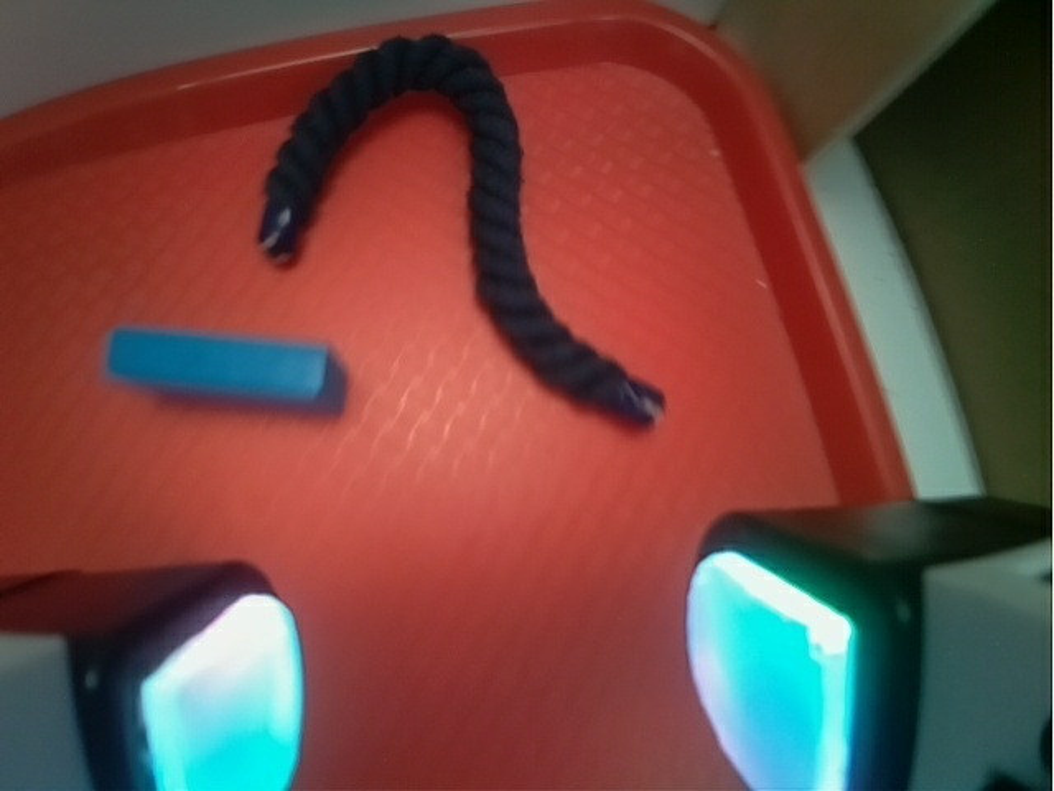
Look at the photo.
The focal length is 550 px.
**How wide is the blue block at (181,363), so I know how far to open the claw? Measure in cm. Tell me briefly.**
Roughly 1.6 centimetres.

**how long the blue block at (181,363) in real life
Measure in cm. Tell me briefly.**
6.2 centimetres end to end.

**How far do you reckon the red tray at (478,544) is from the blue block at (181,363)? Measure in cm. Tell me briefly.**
Around 9.7 centimetres, point to point.

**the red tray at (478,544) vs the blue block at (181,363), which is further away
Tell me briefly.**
The red tray is the farther one.

